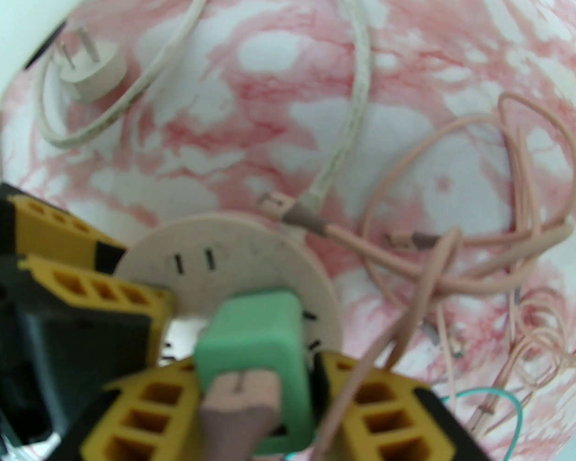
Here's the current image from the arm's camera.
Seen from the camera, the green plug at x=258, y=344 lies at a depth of 6.4 centimeters.
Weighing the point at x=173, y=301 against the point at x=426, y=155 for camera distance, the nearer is the point at x=173, y=301.
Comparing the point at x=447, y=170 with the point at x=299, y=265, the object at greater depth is the point at x=447, y=170.
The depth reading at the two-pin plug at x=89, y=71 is 10.4 centimeters.
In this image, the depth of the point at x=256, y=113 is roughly 13.1 centimeters.
